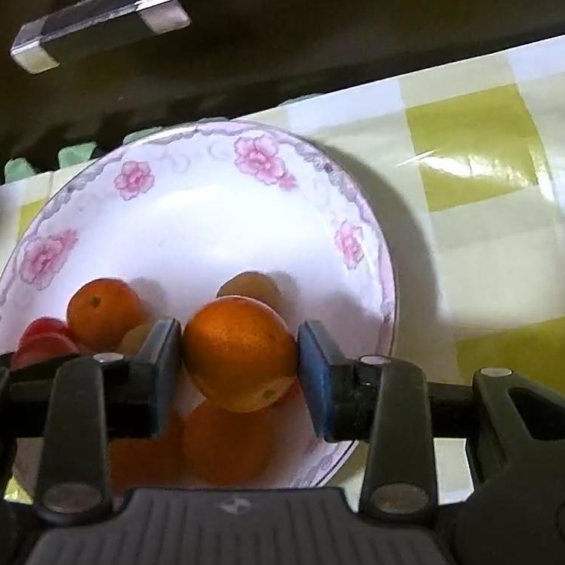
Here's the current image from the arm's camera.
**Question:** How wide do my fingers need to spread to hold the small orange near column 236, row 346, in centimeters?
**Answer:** 2.8 centimeters.

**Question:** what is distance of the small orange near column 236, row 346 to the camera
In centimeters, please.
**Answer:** 13.6 centimeters.

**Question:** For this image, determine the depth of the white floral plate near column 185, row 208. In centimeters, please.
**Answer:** 26.5 centimeters.

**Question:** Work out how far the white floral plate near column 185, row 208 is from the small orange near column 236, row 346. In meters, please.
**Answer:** 0.135 meters.

